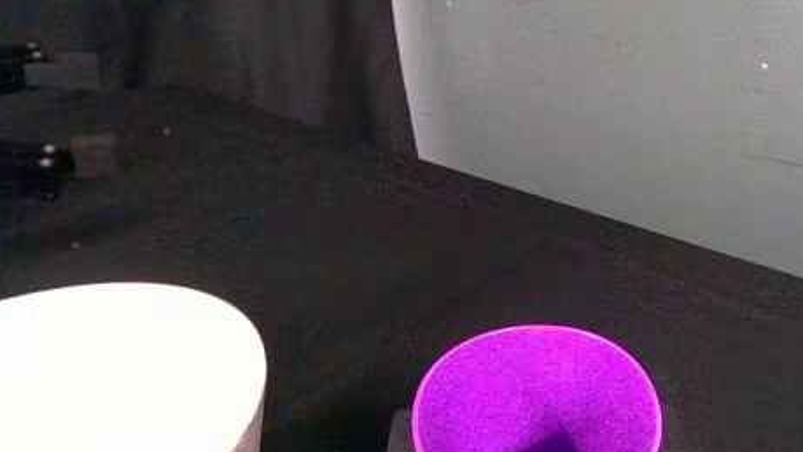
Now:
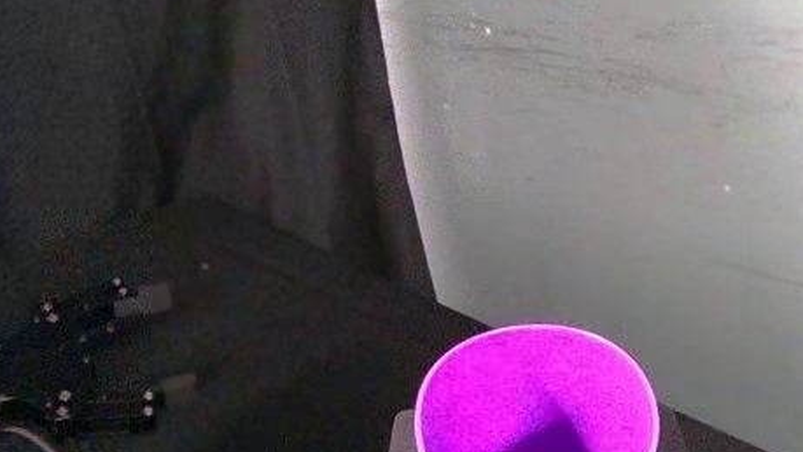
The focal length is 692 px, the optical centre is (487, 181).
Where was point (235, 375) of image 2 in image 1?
[185, 216]
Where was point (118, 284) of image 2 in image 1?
[32, 48]
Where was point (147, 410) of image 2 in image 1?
[46, 162]
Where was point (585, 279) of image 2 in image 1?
[595, 192]
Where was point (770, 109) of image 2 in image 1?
out of view
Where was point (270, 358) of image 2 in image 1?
[228, 202]
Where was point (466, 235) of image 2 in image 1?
[465, 153]
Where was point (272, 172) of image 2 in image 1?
[255, 68]
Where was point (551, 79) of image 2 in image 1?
out of view
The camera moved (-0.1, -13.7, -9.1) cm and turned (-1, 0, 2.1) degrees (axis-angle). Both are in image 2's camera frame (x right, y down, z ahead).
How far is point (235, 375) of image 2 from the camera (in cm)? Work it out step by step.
Same point in image 1: (185, 216)
Lens distortion: small
Without the rotation = (185, 216) rotated by (1, 0, -2.1) degrees = (187, 215)
Disparity in y = 215 - 375 = -160 px
Pixels from centre = 215 - 181 = 34 px
Depth = (focal length × move down - pixels from centre × move ahead) / disparity = (692 × (-13.7) - 34 × (-9.1)) / (-160) = (-9480.4 - (-309.4)) / (-160) = -9171 / (-160) = 57.3 cm
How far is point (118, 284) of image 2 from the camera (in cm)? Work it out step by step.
Same point in image 1: (32, 48)
Lens distortion: small
Without the rotation = (32, 48) rotated by (1, 0, -2.1) degrees = (26, 52)
Disparity in y = 52 - 284 = -232 px
Pixels from centre = 52 - 181 = -129 px
Depth = (focal length × move down - pixels from centre × move ahead) / disparity = (692 × (-13.7) - (-129) × (-9.1)) / (-232) = (-9480.4 - 1173.9) / (-232) = -10654.3 / (-232) = 45.9 cm
